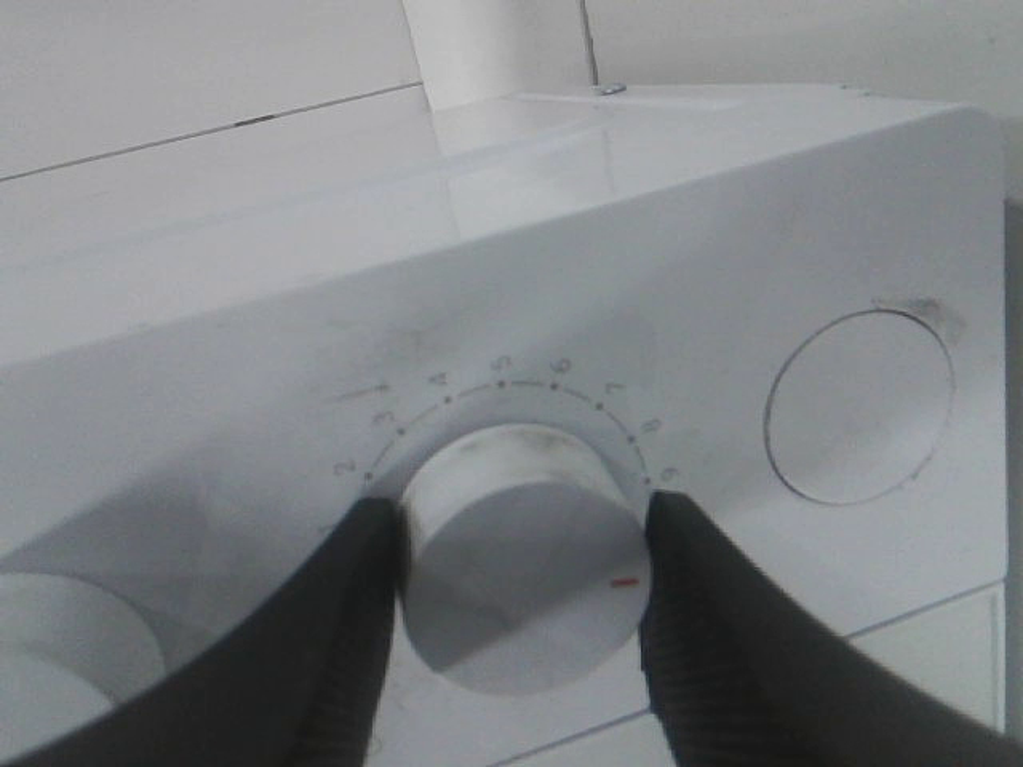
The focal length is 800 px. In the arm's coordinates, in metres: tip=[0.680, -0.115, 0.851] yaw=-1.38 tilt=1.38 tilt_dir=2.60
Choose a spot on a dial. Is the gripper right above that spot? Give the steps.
Dial: at (515, 560)
Where the gripper would land: (512, 559)
Error right in the picture ≈ 0.002 m
Error up in the picture ≈ 0.014 m
Picture right, in the arm's axes = (cos(yaw), sin(yaw)) = (cos(-1.38), sin(-1.38)) = (0.190, -0.982)
Picture up, in the arm's axes = (-sin(yaw), cos(yaw)) = (0.982, 0.190)
Move = error right × picture right + error up × picture up = 0.002 × (0.190, -0.982) + 0.014 × (0.982, 0.190) = (0.014, 0.001) m
Target = tip + move = (0.680, -0.115) + (0.014, 0.001) = (0.694, -0.114) m
Length of the move = √(0.014² + 0.001²) = 0.014 m
Lined up (within 0.02 m)? 0.014 < 0.02, so yes
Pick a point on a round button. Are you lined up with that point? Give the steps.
Round button: at (859, 408)
Where the gripper would land: (512, 559)
Error right in the picture ≈ -0.008 m, after correcting for the viewing angle (in raw pixels, the point is right of the landing spot)
Error up in the picture ≈ -0.004 m
Picture right, in the arm's axes = (cos(yaw), sin(yaw)) = (cos(-1.38), sin(-1.38)) = (0.190, -0.982)
Picture up, in the arm's axes = (-sin(yaw), cos(yaw)) = (0.982, 0.190)
Move = error right × picture right + error up × picture up = -0.008 × (0.190, -0.982) + (-0.004) × (0.982, 0.190) = (-0.005, 0.007) m
Target = tip + move = (0.680, -0.115) + (-0.005, 0.007) = (0.675, -0.108) m
Length of the move = √((-0.005)² + 0.007²) = 0.009 m
Lined up (within 0.02 m)? 0.009 < 0.02, so yes
